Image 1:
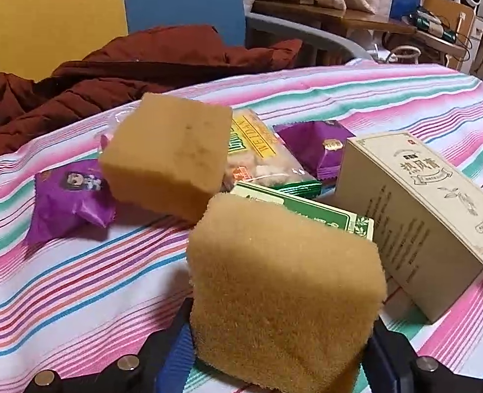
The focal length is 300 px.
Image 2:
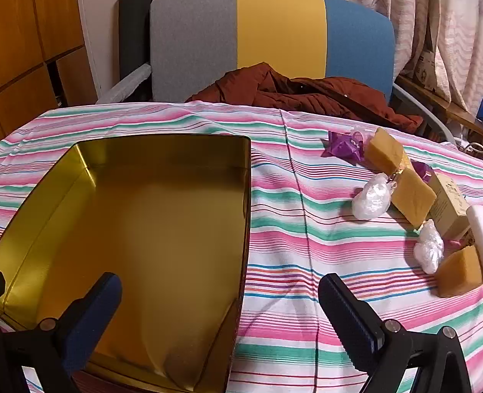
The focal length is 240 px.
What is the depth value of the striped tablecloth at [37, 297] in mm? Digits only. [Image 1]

127

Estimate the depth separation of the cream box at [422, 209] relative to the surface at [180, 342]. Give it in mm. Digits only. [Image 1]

26

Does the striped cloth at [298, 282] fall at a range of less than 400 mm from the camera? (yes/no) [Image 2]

yes

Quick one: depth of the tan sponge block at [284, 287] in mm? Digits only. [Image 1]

84

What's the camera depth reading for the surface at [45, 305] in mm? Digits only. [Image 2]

165

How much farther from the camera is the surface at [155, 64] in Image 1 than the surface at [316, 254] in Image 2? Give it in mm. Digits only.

153

